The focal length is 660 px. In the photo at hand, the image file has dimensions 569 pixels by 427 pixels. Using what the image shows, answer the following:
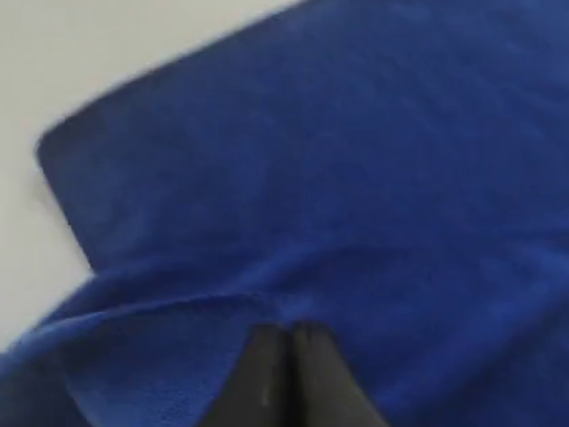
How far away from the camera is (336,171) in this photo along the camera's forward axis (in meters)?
0.307

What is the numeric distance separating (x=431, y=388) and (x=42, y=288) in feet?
0.569

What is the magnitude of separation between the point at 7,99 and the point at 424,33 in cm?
20.3

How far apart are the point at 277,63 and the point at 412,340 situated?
5.64 inches

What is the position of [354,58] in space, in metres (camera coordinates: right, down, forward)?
(0.034, -0.075, 0.322)

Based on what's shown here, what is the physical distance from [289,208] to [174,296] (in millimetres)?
64

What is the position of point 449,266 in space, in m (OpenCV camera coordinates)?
(0.074, 0.024, 0.300)

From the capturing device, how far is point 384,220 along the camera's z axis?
30.2 cm

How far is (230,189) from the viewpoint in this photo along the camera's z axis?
30.2 centimetres

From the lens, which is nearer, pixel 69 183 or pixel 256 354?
pixel 256 354

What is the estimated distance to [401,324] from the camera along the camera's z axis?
0.959ft

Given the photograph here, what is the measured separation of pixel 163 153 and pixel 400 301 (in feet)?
0.413

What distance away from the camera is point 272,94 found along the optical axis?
0.315 meters

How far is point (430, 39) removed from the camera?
0.327 m

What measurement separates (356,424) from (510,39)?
0.289m

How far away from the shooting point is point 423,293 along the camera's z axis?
0.296m

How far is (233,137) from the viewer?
30.8 centimetres

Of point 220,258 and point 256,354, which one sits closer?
point 256,354

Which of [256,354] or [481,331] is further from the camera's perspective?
[481,331]

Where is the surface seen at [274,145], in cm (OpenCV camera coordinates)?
(-0.5, -3.2, 30.8)

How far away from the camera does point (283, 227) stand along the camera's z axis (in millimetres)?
299
